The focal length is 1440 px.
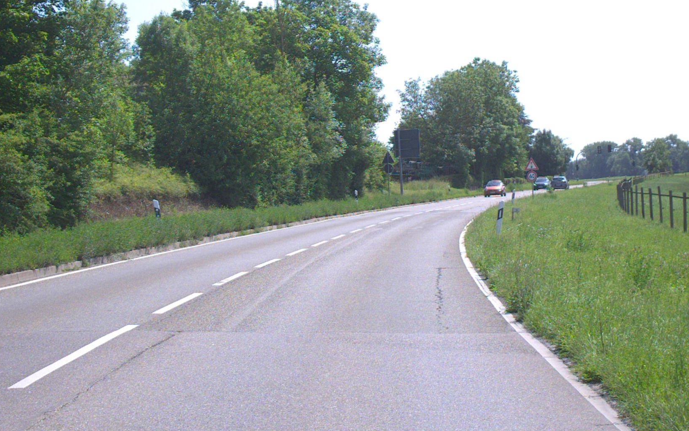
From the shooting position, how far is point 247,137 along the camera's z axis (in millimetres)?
61991

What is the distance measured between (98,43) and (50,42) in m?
2.58

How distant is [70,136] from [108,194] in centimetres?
837

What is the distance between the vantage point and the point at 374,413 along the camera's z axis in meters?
9.42

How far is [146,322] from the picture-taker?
15.0 m

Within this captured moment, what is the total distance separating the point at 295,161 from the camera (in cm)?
7189

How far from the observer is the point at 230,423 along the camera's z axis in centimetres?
889

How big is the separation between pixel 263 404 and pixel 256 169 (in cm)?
5371

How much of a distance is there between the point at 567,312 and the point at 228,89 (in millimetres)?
48781

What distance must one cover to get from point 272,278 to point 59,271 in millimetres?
4307

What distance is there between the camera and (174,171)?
56.3m

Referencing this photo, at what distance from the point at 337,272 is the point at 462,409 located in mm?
13800

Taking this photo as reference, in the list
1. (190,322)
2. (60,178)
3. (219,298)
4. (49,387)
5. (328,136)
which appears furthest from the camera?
(328,136)

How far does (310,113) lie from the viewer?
70.4 m

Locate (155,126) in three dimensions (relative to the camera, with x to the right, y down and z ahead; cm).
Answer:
(-749, -350, 5699)

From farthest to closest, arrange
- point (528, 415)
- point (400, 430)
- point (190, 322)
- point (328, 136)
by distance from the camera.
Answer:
point (328, 136), point (190, 322), point (528, 415), point (400, 430)

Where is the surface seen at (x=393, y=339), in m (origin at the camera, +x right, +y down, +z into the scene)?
(0.47, 1.17, 13.67)

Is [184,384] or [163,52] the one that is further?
[163,52]

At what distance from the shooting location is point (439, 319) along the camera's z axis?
1564 centimetres

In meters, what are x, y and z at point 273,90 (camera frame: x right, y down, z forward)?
(-3.15, -5.57, 64.18)

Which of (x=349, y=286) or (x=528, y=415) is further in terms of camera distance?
(x=349, y=286)

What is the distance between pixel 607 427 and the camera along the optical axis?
29.0 ft

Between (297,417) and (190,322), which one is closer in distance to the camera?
(297,417)
